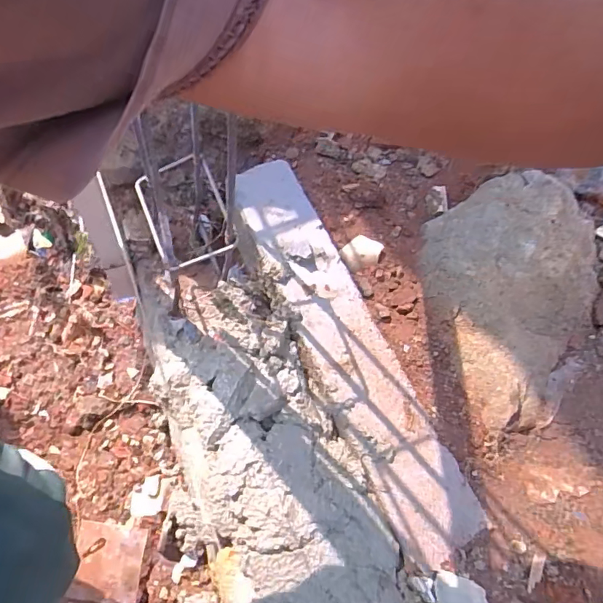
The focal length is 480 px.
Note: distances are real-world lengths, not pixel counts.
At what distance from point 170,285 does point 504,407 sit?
380 millimetres

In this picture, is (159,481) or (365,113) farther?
(159,481)

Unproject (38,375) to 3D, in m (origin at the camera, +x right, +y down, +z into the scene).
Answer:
(-0.339, 0.095, 0.614)

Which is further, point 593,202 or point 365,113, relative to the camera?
point 593,202

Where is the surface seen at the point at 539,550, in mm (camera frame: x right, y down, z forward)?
(193, 202, 386)

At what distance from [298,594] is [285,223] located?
33.2 cm

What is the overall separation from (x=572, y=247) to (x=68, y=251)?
2.106 feet

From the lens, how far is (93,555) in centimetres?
52.0

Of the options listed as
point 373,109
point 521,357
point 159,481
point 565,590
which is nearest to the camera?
point 373,109

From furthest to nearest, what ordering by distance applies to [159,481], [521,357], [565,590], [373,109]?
1. [159,481]
2. [521,357]
3. [565,590]
4. [373,109]

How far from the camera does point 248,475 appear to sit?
395 millimetres

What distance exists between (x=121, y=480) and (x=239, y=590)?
26.0 cm

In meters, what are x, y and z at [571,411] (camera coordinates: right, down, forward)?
(0.260, 0.105, 0.458)

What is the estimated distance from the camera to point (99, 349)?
2.021 feet

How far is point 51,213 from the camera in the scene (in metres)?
0.689

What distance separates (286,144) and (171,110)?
14.0 cm

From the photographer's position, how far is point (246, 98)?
12.9 centimetres

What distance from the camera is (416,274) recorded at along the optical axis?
20.02 inches

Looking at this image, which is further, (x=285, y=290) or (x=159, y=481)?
(x=159, y=481)

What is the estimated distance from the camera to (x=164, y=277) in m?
0.558

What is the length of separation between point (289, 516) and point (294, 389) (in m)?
0.105

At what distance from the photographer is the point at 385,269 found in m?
0.503

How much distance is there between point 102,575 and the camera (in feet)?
1.693
